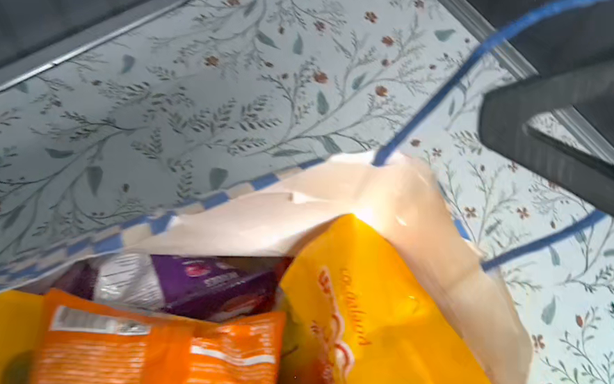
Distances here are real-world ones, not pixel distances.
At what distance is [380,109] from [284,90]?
114mm

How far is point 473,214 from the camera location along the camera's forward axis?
0.509 meters

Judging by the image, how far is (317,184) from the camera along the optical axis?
23.9 centimetres

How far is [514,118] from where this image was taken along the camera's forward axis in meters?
0.148

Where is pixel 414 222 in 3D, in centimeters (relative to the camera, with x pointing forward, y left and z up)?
(24.0, -5.6, -1.5)

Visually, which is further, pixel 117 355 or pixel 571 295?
pixel 571 295

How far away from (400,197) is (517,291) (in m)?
0.305

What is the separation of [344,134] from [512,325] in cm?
35.9

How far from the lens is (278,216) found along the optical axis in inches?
9.89

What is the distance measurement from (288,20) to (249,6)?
5.1 cm

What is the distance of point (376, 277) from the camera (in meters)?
0.236

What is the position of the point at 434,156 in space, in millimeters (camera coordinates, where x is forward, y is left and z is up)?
(534, -149, 37)

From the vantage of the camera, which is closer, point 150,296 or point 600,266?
point 150,296

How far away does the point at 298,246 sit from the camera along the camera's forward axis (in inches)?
11.11

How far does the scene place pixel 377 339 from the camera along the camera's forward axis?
0.692 feet

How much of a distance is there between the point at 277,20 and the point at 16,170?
32.8cm

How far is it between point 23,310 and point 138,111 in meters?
0.297

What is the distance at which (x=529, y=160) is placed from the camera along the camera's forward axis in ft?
0.491

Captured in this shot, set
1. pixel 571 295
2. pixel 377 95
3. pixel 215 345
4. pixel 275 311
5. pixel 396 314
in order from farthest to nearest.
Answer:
pixel 377 95 > pixel 571 295 > pixel 275 311 > pixel 215 345 > pixel 396 314

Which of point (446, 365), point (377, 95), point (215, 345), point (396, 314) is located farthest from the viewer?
point (377, 95)

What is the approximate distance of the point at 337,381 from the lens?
21.2 cm

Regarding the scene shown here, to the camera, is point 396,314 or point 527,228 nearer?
point 396,314

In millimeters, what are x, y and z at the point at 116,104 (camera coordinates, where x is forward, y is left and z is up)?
(516, 203, 86)
